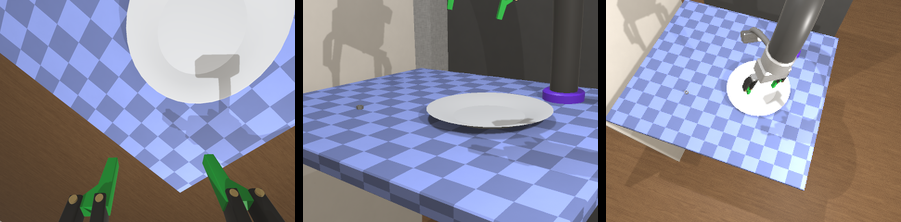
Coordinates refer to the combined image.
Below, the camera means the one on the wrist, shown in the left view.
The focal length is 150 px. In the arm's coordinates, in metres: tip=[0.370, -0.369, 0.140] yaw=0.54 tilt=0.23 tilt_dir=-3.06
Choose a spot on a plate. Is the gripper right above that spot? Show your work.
Plate: pixel (205, 44)
Going straight down, the gripper lands at: (170, 93)
Error right in the image: about 0.053 m
Error up in the image: about 0.081 m
Image right, in the arm's axes = (cos(yaw), sin(yaw)) = (cos(0.54), sin(0.54)) = (0.858, 0.514)
Image up, in the arm's axes = (-sin(yaw), cos(yaw)) = (-0.514, 0.858)
Move = error right * image right + error up * image up = 0.053 * (0.858, 0.514) + 0.081 * (-0.514, 0.858) = (0.004, 0.097) m
New position = tip + move = (0.370, -0.369) + (0.004, 0.097) = (0.374, -0.272) m
Length of the move = sqrt(0.004^2 + 0.097^2) = 0.097 m
Lined up (within 0.02 m)? 0.097 >= 0.02, so no
